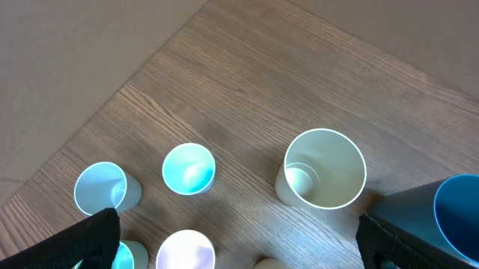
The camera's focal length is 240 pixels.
If the outer blue cup at (432, 210) and the inner blue cup at (188, 164) swapped places, would the outer blue cup at (432, 210) end up farther left in the picture? Return JSON.
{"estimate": "yes"}
Is the gripper's right side, from the camera's view, the side facing the inner blue cup at (188, 164)? Return JSON.
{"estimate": "no"}
After mirroring the image left-to-right, which would appear higher, the outer blue cup at (432, 210) or the inner blue cup at (188, 164)? Return JSON.
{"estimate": "the inner blue cup"}
If a level laser beam moves upward across the image from its bottom, which of the inner blue cup at (188, 164) or the outer blue cup at (432, 210) does it cross first? Return JSON.
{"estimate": "the outer blue cup"}
With fake shallow focus locked on the nearest part of the scene, which of the outer blue cup at (432, 210) or the inner blue cup at (188, 164) would look softer? Return JSON.
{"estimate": "the inner blue cup"}
